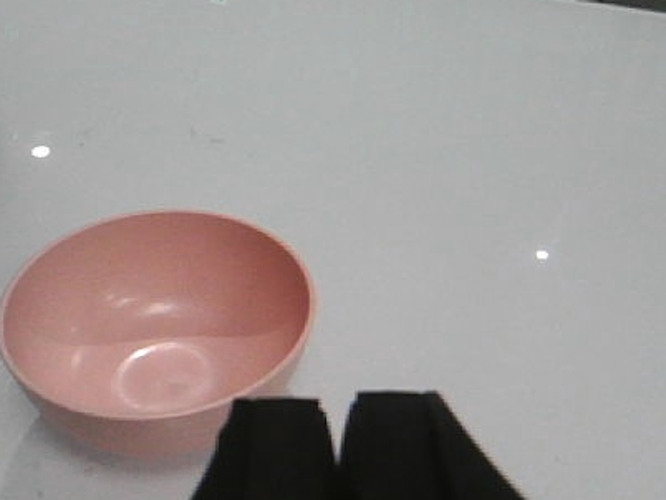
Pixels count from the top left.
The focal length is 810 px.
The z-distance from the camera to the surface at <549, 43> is 74 centimeters.
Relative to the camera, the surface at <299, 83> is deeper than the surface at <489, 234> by 15 centimeters.
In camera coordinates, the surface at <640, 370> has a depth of 42 centimeters.
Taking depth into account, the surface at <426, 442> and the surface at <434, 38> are 68 centimeters apart.
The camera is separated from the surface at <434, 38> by 74 centimeters.
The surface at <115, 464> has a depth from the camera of 35 centimeters.
